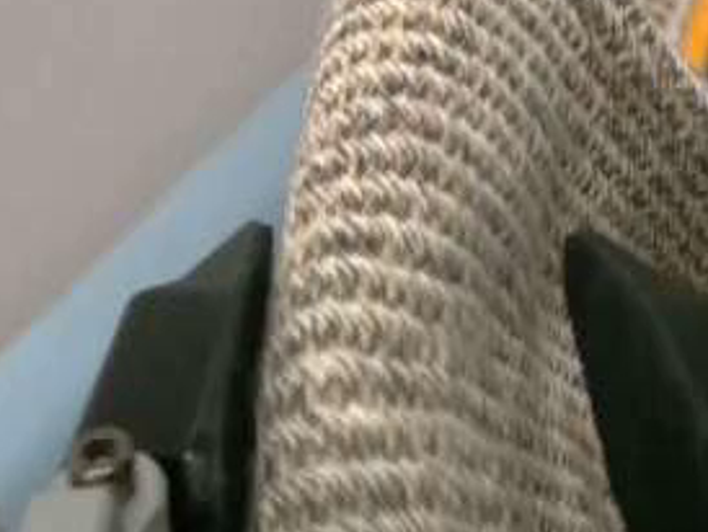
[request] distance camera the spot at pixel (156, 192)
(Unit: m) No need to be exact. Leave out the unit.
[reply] 0.87
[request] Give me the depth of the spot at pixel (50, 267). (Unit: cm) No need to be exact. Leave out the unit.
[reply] 78
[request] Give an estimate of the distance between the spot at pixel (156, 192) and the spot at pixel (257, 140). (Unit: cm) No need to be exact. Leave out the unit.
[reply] 11
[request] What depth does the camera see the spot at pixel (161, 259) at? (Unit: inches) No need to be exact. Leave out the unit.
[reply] 30
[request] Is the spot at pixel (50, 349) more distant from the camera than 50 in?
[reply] no
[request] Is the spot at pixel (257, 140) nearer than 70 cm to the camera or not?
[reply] no
